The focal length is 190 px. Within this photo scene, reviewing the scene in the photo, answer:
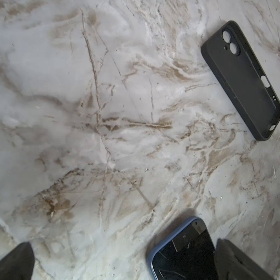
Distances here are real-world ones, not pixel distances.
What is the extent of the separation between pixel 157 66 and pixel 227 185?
0.155 metres

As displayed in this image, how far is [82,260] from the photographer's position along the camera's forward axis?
15.0 cm

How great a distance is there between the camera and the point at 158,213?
189 mm

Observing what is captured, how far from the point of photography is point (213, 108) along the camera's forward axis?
0.246m

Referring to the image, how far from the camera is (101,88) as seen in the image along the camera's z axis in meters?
0.180

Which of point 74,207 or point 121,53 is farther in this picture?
point 121,53

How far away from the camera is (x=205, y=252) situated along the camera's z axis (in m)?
0.195

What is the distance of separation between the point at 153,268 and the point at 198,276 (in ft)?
0.175

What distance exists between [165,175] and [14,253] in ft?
0.474

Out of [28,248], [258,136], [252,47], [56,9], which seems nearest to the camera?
[28,248]

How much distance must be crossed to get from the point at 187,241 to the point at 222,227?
0.199 ft

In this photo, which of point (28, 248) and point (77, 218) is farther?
point (77, 218)

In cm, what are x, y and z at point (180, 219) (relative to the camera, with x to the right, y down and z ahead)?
(4.1, 7.7, 20.0)

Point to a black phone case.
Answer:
(242, 82)

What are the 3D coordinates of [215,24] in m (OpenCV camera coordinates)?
(0.101, -0.147, 0.273)

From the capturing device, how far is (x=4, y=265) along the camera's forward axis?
72 mm

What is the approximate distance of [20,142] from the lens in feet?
0.464

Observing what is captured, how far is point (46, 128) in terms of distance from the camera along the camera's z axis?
15.2 centimetres
